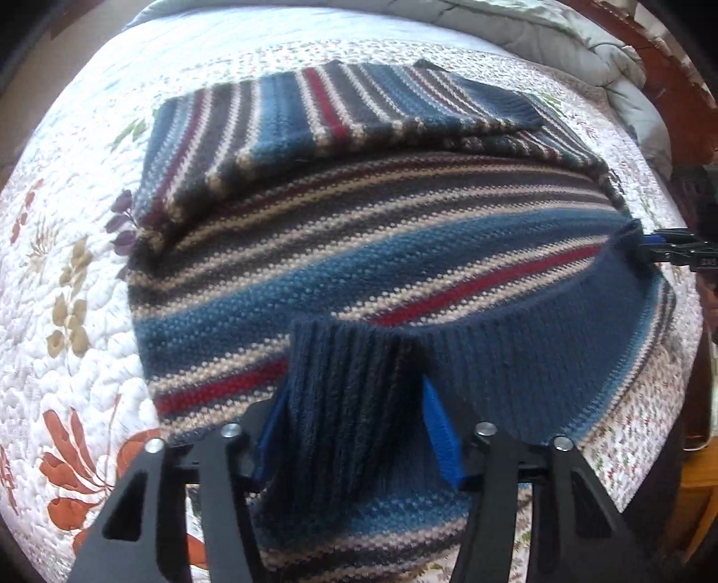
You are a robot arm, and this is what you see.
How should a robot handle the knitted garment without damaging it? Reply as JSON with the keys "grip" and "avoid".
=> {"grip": "hold a thick fold of the fabric gently but firmly", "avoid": "snagging or stretching the knit"}
Give me the range from the camera to the striped knit sweater located at (359, 250). In cm, please. Number only.
=> 14.8
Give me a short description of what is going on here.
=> A striped knitted garment is spread out, partly folded, on a bed with a floral quilt. Black gripper jaws with blue inner pads reach in from the bottom, and another gripper holds the fabric at the right. Pale bedding is bunched up at the far end.
For my depth test, please say which of point (352, 349) and point (421, 232) is the farther object.
=> point (421, 232)
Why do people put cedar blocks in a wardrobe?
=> The scent of cedar is used to help keep moths away from clothes.
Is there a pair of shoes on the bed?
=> No, no shoes there.
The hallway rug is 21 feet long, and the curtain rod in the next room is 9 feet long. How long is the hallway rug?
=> 21 feet
